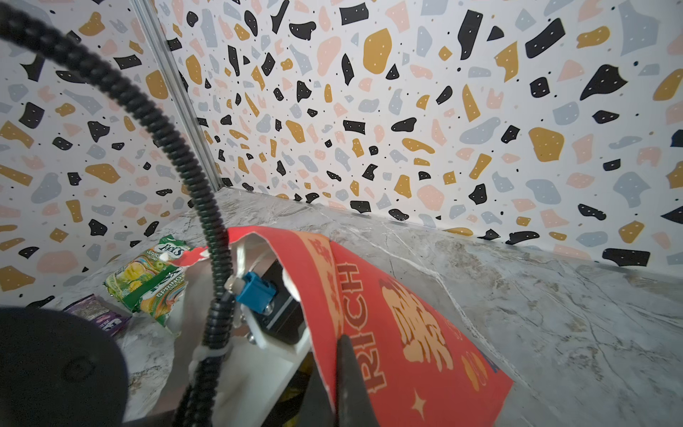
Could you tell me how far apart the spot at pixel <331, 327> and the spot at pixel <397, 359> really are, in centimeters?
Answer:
4.1
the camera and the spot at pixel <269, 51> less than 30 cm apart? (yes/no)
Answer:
No.
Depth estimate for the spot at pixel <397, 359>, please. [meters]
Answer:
0.106
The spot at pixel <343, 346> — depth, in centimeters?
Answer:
8.4
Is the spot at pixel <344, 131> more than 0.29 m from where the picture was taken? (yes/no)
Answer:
Yes.
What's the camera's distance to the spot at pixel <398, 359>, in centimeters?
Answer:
10.6
